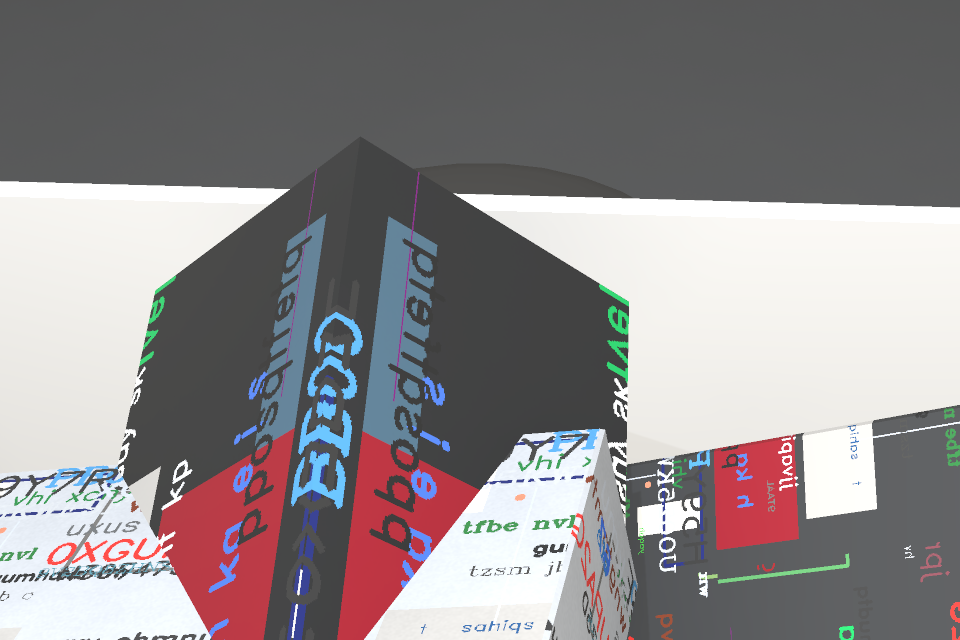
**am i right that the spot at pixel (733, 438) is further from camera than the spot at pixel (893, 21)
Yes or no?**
No

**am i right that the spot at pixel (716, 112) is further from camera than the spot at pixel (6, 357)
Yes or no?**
Yes

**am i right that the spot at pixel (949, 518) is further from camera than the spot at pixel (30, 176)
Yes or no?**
No

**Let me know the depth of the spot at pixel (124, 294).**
Around 43.6 centimetres

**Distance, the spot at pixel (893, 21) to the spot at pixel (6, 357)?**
Around 42.7 centimetres

